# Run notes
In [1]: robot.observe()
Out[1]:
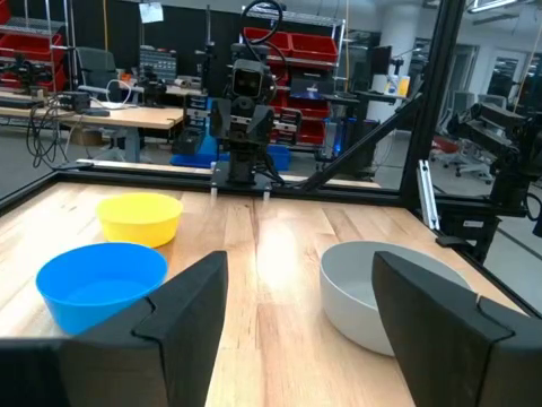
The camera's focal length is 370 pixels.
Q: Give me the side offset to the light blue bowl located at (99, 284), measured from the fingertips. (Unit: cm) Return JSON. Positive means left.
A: {"left_cm": 20.0}
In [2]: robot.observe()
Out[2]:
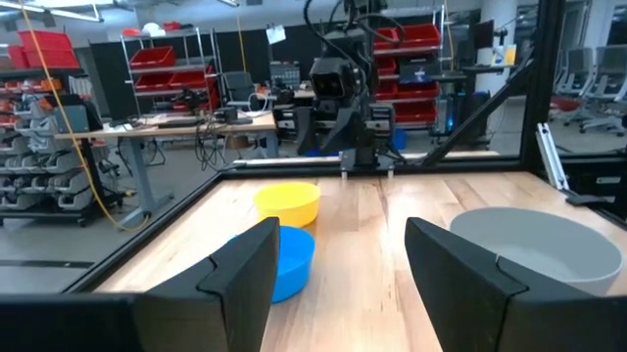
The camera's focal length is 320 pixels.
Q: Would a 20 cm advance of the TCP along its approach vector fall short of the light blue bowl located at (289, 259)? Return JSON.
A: {"result": true}
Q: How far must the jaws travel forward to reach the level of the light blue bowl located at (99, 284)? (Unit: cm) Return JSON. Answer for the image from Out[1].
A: {"result_cm": 25.4}
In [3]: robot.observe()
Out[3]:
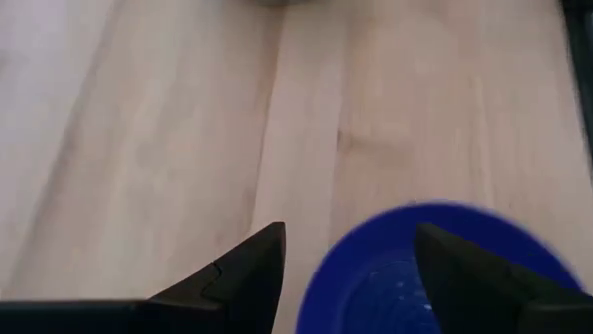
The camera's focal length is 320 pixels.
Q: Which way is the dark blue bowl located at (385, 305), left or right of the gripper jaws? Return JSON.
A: {"result": "right"}
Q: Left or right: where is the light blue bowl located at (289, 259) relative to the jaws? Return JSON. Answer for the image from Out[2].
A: {"result": "left"}
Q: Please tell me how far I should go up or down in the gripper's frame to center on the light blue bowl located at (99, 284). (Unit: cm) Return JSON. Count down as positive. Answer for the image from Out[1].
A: {"down_cm": 16.3}
